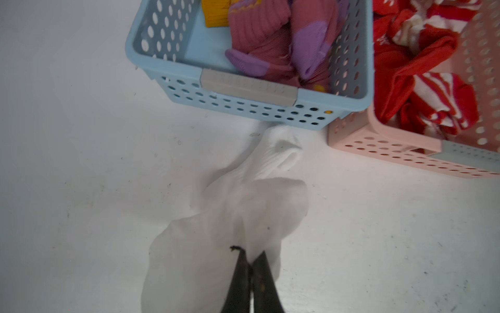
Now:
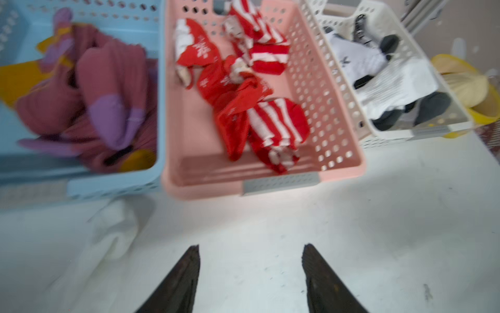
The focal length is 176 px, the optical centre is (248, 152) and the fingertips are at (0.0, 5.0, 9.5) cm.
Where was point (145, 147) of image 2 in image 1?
[319, 83]
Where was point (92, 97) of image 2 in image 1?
[304, 21]
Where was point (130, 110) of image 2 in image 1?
[323, 43]
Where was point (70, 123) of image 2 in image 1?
[258, 46]
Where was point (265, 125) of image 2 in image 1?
[437, 96]
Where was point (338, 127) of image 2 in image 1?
out of view
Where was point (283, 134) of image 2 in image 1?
[456, 112]
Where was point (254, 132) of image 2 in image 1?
[419, 100]
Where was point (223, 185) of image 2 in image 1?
[424, 138]
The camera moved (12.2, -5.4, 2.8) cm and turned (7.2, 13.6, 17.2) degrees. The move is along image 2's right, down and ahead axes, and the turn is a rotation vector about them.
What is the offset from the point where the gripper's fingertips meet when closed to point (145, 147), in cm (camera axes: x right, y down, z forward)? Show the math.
In image 1: (319, 83)
Lens distortion: small
Corrected for the turn = (319, 83) rotated by (-7.2, -13.6, -17.2) degrees = (255, 100)
Shift in x = 255 - 145 = 110 px
Pixels from centre = 255 - 248 = 7 px
Depth = (focal length * move right - pixels from centre * move ahead) / shift = (176 * 12.2 - 7 * 2.8) / 110 = (2147.2 - 19.6) / 110 = 2127.6 / 110 = 19.3 cm
Right of the camera = (x - centre x) * depth / focal length = (145 - 248) * 19.3 / 176 = -11.3 cm
Down from the camera = (y - centre y) * depth / focal length = (147 - 152) * 19.3 / 176 = -0.5 cm
Offset = (right, down, depth) - fingertips = (-11.3, -0.5, 19.3) - (0.0, 5.0, 9.5) = (-11.3, -5.5, 9.8) cm
Between the fingers? no
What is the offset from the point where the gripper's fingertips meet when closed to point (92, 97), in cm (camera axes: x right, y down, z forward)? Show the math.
In image 1: (304, 21)
Lens distortion: small
Corrected for the turn = (304, 21) rotated by (-7.2, -13.6, -17.2) degrees = (225, 51)
Shift in x = 225 - 92 = 133 px
Pixels from centre = 225 - 248 = -23 px
Depth = (focal length * move right - pixels from centre * move ahead) / shift = (176 * 12.2 - (-23) * 2.8) / 133 = (2147.2 - (-64.4)) / 133 = 2211.6 / 133 = 16.6 cm
Right of the camera ~ -14.8 cm
Down from the camera ~ -4.9 cm
Offset = (right, down, depth) - fingertips = (-14.8, -4.9, 16.6) - (0.0, 5.0, 9.5) = (-14.8, -9.9, 7.1) cm
Between the fingers? no
